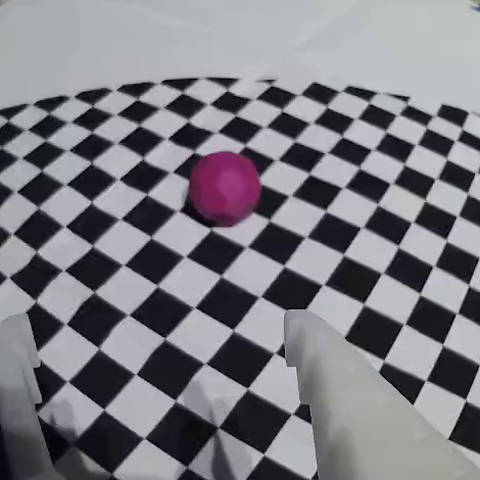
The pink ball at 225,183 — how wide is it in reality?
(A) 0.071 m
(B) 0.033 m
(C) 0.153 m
(B)
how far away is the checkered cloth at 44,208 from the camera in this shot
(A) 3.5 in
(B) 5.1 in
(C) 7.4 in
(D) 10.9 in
(D)
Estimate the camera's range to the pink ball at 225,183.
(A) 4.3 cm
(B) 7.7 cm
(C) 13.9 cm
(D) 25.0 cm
(D)
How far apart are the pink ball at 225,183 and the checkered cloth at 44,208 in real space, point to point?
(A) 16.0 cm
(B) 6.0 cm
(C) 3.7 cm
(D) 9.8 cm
(D)
